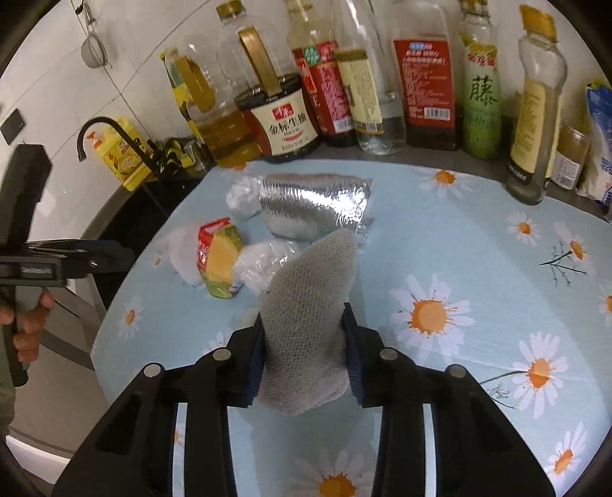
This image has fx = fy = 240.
Input: Of the black faucet and the silver foil roll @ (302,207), is the black faucet the one that isn't nearer the camera?
Output: yes
Input: If the camera were pointing due south, would the black faucet be west or east of the silver foil roll?
Output: east
Input: If the black faucet is struck on the side facing away from the silver foil roll, which way does it get knocked from the camera's view, right or left?
Output: right
